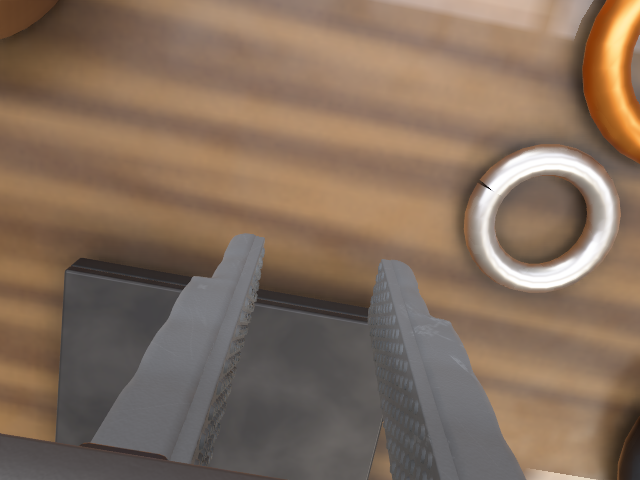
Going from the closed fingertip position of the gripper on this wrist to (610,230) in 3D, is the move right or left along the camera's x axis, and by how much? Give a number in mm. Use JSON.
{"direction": "right", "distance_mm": 167}

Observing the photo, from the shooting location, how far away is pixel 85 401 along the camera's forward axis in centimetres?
35.8

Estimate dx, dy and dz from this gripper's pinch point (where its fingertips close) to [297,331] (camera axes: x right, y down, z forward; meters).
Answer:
(-0.012, 0.040, 0.134)

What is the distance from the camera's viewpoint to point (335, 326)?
34.1 centimetres

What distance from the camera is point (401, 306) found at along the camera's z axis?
16.7 centimetres

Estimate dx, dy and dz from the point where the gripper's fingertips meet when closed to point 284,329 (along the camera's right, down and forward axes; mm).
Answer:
(-20, 39, 134)

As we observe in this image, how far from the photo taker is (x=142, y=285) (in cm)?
33.5

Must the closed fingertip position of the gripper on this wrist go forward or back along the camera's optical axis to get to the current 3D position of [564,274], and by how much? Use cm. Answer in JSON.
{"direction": "forward", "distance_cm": 13.5}

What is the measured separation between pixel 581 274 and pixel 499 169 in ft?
0.266

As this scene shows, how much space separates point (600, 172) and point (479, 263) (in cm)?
8.3

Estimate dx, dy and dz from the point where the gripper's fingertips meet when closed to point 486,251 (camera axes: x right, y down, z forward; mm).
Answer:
(97, -7, 131)

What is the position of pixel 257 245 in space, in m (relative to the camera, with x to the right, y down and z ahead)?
(-0.021, 0.002, 0.193)

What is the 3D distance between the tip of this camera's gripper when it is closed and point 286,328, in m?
0.140

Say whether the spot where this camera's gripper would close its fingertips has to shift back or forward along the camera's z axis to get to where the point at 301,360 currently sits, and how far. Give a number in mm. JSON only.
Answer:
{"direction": "forward", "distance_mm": 140}

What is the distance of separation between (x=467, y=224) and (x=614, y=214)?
0.082 meters

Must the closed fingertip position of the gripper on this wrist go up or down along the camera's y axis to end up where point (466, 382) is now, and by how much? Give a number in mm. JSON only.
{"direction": "down", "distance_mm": 18}

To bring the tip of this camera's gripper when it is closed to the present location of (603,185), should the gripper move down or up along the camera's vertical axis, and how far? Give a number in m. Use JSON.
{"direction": "up", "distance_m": 0.044}

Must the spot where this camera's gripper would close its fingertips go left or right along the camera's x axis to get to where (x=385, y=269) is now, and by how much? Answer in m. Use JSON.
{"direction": "right", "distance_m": 0.023}

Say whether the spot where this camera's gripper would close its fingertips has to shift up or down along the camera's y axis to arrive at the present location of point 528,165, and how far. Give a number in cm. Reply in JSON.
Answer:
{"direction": "up", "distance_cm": 5.5}

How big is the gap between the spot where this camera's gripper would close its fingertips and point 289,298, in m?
0.147
